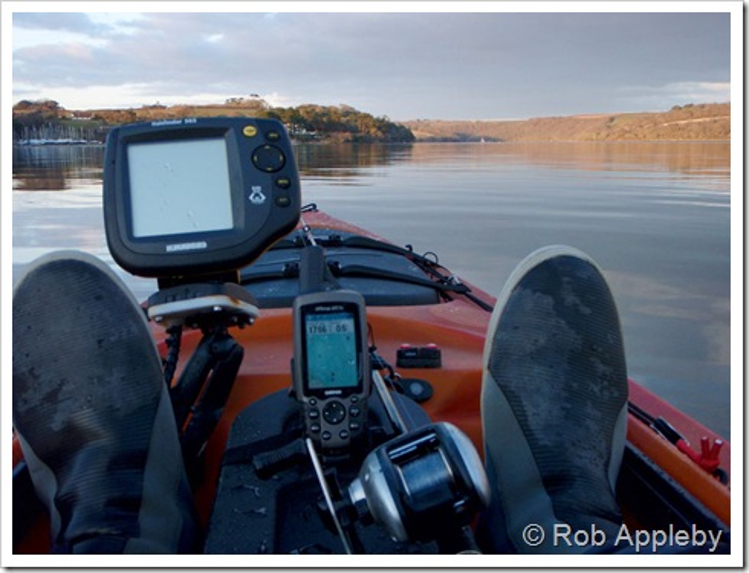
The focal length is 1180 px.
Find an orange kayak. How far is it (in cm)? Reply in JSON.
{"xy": [440, 388], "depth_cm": 102.1}
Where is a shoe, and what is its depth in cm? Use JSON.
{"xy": [554, 405], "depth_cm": 94.4}
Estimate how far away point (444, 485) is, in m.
0.714
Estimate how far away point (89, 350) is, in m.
0.902
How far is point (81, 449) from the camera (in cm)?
89.1
